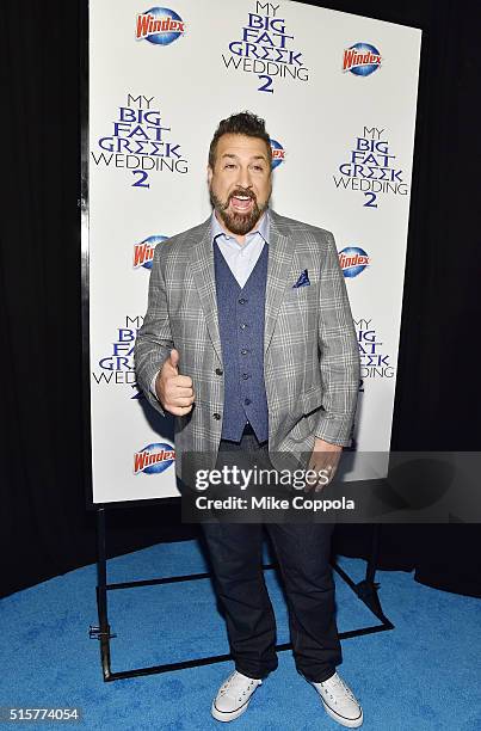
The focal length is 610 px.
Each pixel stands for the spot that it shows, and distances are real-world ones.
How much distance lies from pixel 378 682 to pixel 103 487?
53.2 inches

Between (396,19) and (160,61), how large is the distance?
1.04 m

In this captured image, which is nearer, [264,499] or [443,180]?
[264,499]

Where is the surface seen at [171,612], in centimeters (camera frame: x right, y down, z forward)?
(-33, 116, 289)

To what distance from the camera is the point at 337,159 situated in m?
2.58

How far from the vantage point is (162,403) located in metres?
2.00

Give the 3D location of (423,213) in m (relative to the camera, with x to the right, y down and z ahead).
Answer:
(0.92, -0.77, 3.10)

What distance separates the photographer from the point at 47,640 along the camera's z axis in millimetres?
2646

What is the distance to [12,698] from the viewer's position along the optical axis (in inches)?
90.6

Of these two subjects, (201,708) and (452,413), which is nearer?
(201,708)

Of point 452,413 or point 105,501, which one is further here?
point 452,413

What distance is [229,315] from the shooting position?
2.03m

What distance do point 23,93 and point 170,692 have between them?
8.47 ft

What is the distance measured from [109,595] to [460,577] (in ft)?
5.72

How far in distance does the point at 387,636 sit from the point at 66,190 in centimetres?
252

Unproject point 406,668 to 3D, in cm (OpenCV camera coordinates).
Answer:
(68, 124, 252)

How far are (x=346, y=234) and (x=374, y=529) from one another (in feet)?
4.60

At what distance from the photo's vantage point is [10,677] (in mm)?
2404

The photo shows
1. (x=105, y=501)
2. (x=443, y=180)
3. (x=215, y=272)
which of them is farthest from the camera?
(x=443, y=180)

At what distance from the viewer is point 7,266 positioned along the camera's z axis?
2.80 m

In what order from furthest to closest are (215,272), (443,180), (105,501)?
(443,180)
(105,501)
(215,272)

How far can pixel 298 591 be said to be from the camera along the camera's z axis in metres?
2.20

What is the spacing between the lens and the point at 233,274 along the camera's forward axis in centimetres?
206
